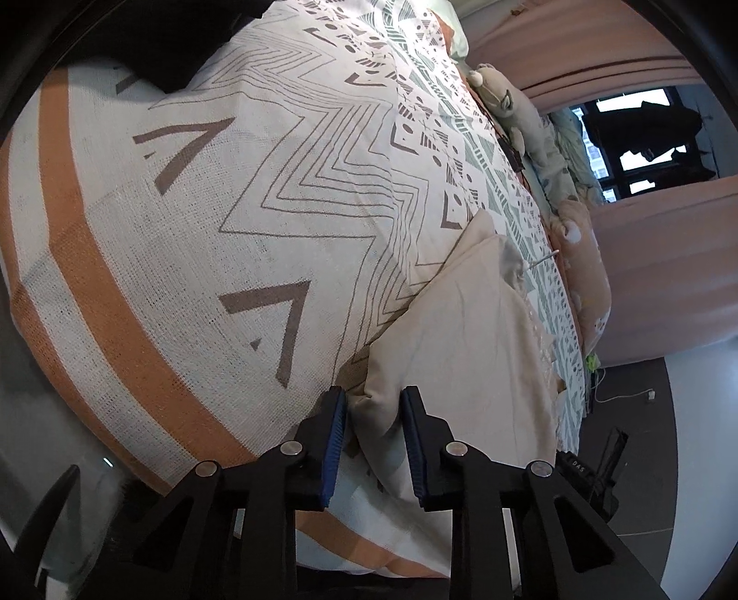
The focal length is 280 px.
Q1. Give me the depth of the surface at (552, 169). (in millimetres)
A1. 1193 millimetres

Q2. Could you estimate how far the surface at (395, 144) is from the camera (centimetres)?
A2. 20.4 centimetres

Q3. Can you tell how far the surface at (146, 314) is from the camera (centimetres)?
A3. 6.6 centimetres

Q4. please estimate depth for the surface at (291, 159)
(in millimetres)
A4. 113 millimetres

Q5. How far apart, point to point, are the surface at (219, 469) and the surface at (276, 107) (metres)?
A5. 0.160 metres

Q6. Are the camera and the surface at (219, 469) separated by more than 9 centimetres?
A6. No

